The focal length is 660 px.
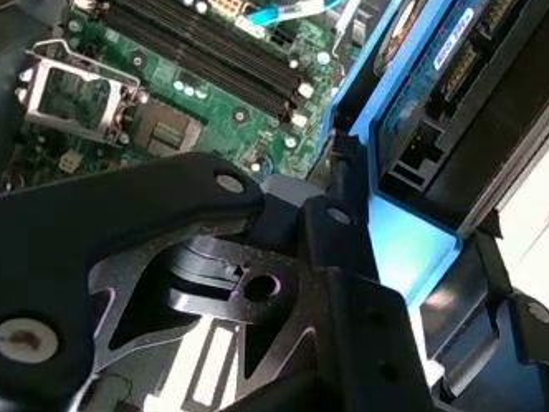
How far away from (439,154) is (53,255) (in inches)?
3.57

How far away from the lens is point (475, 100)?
138 mm

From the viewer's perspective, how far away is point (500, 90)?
0.135 meters

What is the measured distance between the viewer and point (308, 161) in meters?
0.470

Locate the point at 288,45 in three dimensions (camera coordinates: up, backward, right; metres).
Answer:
(0.102, -0.427, 0.010)

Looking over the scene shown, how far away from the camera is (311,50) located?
43.5 centimetres

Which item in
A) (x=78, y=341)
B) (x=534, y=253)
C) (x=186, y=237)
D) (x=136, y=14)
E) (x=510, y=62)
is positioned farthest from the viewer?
(x=534, y=253)

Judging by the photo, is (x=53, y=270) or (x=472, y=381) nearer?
(x=53, y=270)

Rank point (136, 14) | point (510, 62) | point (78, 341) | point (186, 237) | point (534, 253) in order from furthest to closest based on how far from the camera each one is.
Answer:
point (534, 253), point (136, 14), point (510, 62), point (186, 237), point (78, 341)

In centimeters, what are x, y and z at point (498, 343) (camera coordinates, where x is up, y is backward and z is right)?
(-2.5, -11.4, 4.1)

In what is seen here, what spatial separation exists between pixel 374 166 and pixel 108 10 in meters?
0.332

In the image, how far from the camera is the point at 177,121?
0.470m

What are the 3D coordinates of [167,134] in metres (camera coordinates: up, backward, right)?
(0.049, -0.477, -0.073)

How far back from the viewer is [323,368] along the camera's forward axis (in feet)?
0.270

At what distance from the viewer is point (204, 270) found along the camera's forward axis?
0.107 meters

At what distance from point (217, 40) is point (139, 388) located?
0.755 ft

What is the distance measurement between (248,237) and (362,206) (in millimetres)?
30

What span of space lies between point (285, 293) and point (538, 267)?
444mm

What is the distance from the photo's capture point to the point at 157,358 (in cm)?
47.1

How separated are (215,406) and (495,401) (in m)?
0.382

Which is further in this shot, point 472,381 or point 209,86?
point 209,86

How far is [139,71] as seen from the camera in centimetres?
46.0

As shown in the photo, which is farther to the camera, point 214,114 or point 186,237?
point 214,114
